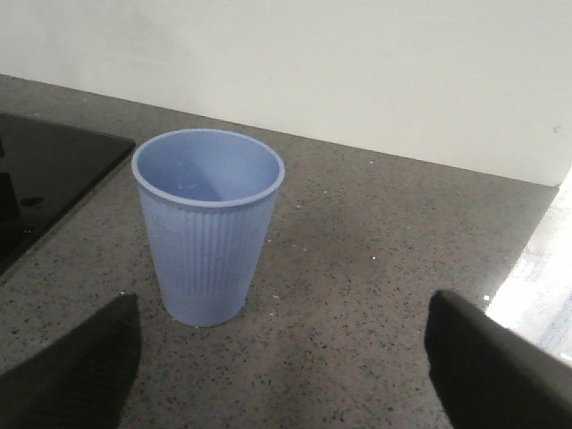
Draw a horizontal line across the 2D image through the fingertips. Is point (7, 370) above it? no
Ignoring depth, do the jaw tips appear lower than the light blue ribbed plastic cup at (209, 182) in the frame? yes
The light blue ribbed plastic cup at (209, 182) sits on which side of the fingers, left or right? left
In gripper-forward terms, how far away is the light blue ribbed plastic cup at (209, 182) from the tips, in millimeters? 165 mm
